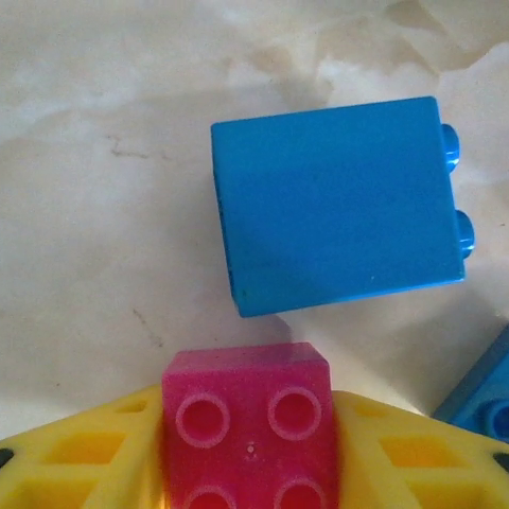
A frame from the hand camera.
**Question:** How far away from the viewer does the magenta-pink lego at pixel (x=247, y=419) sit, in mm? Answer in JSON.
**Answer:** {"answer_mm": 74}

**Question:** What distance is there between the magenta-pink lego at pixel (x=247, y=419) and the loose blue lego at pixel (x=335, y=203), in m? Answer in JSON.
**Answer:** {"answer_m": 0.041}

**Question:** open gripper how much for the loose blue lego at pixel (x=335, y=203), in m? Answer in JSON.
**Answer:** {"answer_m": 0.038}

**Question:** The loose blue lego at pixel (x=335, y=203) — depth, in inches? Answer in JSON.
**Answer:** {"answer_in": 2.7}

